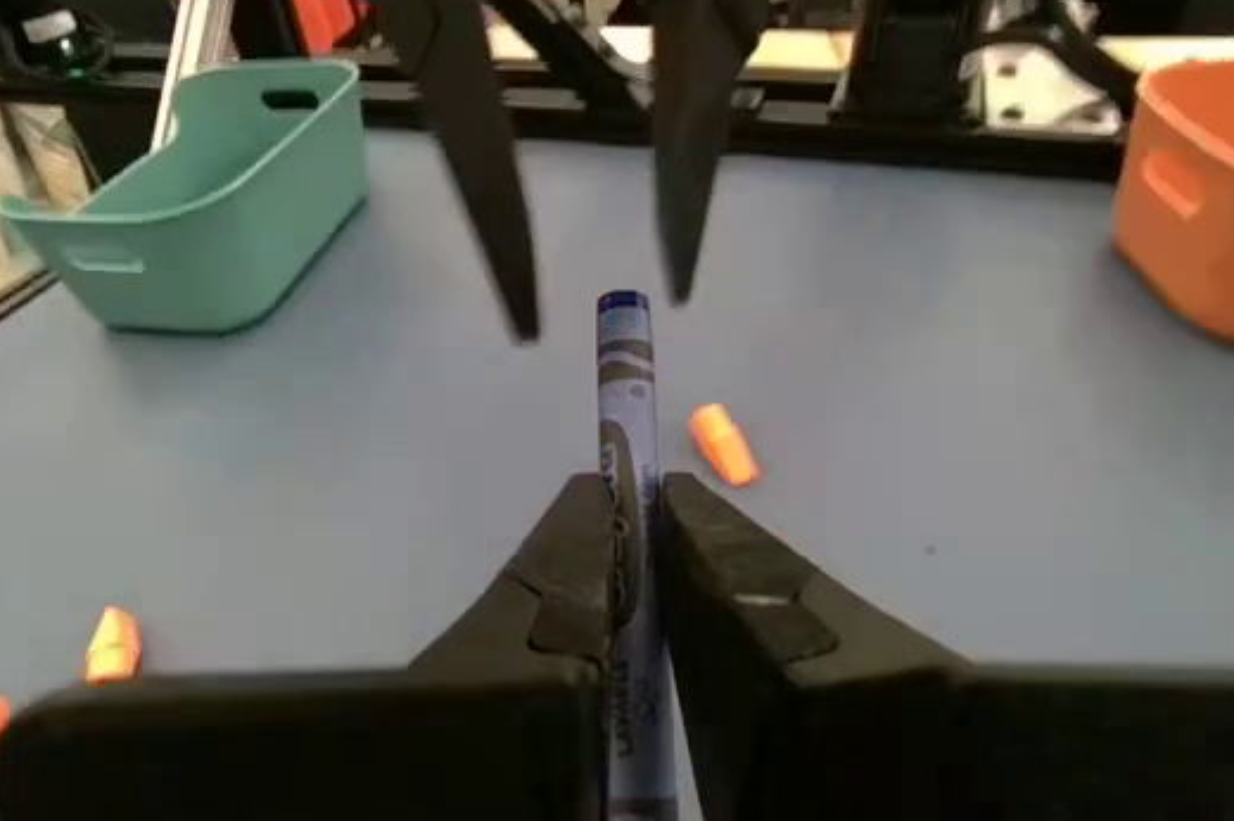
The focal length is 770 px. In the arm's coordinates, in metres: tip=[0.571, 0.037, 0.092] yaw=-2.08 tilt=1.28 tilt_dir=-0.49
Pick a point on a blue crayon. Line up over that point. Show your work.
Blue crayon: at (622, 383)
Going straight down, the gripper lands at: (640, 808)
Error right in the picture ~ 0.000 m
Error up in the picture ~ 0.014 m
Picture right, in the arm's axes = (cos(yaw), sin(yaw)) = (cos(-2.08), sin(-2.08)) = (-0.487, -0.873)
Picture up, in the arm's axes = (-sin(yaw), cos(yaw)) = (0.873, -0.487)
Move = error right * picture right + error up * picture up = 0.000 * (-0.487, -0.873) + 0.014 * (0.873, -0.487) = (0.012, -0.007) m
New position = tip + move = (0.571, 0.037) + (0.012, -0.007) = (0.583, 0.030) m
Distance to move = sqrt(0.012**2 + (-0.007)**2) = 0.014 m
Already lined up (within 0.02 m)? 0.014 < 0.02, so yes
